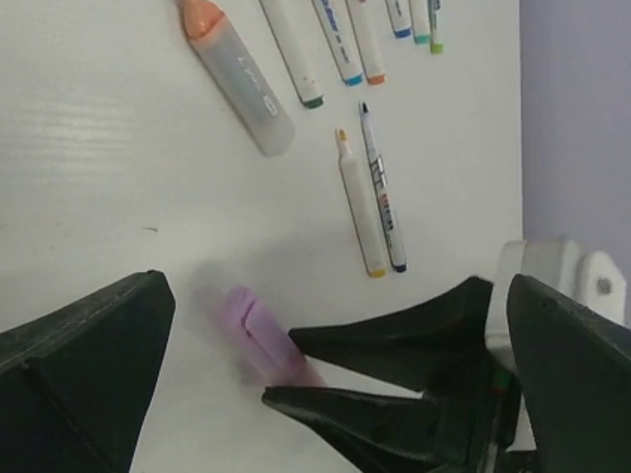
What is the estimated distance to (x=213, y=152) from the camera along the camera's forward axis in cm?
29.3

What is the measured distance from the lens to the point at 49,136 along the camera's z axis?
22.4 centimetres

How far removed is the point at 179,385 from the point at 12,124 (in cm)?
13.7

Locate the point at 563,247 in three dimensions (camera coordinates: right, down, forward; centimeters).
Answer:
(7.7, 0.3, 17.6)

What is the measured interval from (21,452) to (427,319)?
0.628 ft

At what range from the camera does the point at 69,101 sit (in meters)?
0.23

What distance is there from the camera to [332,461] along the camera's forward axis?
1.284 feet

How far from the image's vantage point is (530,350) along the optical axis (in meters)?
0.13

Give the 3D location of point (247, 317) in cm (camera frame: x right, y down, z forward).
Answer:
(-2.9, 3.6, 26.0)

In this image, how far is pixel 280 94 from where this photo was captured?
334 millimetres

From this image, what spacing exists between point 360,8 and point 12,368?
13.86 inches

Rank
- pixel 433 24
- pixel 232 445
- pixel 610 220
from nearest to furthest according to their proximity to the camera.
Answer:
pixel 232 445 < pixel 433 24 < pixel 610 220

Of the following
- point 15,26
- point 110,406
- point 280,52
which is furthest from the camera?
point 280,52

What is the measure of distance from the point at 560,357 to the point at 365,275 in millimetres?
309

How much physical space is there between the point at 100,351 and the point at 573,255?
13.6cm

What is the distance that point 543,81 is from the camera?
757 millimetres

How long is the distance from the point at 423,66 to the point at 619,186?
1.263 ft

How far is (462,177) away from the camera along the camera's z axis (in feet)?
1.85

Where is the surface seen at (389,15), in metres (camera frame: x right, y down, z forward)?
(0.056, -0.168, 0.434)

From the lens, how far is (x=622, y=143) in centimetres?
70.8

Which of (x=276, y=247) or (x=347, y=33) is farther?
(x=347, y=33)

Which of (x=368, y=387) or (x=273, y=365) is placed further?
(x=368, y=387)

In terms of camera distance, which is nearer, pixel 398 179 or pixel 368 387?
pixel 368 387
